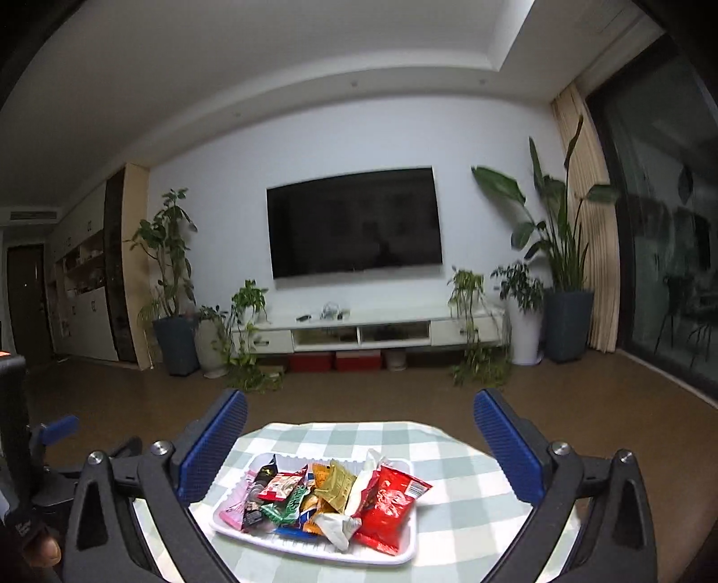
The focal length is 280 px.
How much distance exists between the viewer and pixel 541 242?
1.643m

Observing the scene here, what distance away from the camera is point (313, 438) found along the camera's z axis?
1.664 feet

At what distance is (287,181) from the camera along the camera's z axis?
80.25 inches

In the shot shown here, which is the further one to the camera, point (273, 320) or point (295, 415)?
point (273, 320)

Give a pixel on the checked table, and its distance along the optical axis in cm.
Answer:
[466,493], 31.7 cm

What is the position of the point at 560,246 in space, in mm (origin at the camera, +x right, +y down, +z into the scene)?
(1473, -481, 1599)

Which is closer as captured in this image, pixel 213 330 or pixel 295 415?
pixel 295 415

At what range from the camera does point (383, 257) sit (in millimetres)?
2015

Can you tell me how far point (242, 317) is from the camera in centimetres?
201.0

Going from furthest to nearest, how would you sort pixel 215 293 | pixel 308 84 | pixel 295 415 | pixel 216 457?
pixel 215 293 → pixel 308 84 → pixel 295 415 → pixel 216 457

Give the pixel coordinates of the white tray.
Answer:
[395, 560]

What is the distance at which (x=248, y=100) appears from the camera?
1.687m

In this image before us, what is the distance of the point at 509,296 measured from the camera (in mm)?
1745

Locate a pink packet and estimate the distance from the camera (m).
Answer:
(233,509), 0.277 m

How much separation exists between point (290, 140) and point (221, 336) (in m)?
1.739

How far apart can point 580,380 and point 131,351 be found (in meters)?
4.019

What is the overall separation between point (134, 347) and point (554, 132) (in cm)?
461.6

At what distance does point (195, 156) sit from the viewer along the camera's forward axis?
2119 millimetres

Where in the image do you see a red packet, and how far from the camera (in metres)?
[388,509], 0.265 metres

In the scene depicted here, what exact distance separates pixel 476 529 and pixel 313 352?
184.0 cm

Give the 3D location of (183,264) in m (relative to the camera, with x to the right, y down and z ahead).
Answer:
(-1.617, -0.432, 2.119)
